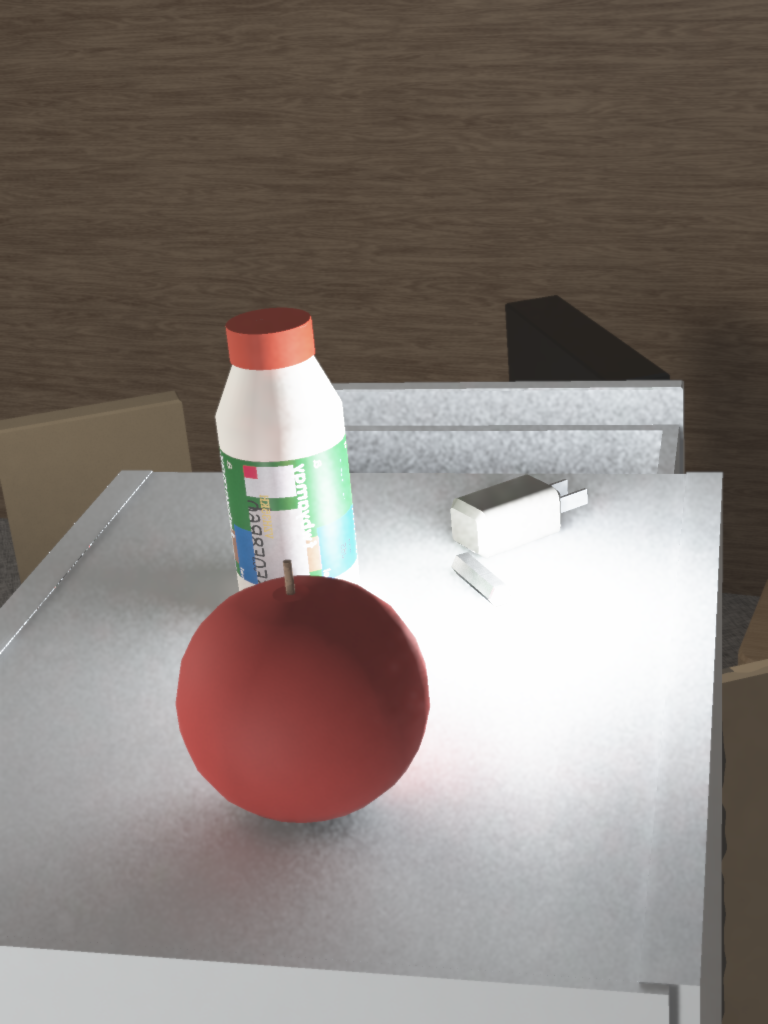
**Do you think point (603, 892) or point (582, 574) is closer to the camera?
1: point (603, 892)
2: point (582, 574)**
1: point (603, 892)

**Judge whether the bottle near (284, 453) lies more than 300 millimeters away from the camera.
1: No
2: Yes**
2: Yes

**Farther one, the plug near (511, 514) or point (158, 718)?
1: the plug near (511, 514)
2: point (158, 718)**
1: the plug near (511, 514)

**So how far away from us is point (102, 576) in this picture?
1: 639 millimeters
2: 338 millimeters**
1: 639 millimeters

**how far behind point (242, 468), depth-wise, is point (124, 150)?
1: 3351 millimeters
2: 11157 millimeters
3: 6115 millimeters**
1: 3351 millimeters

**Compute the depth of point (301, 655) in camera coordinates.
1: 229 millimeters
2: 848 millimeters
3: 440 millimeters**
3: 440 millimeters

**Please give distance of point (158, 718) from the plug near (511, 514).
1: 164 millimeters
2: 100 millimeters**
1: 164 millimeters

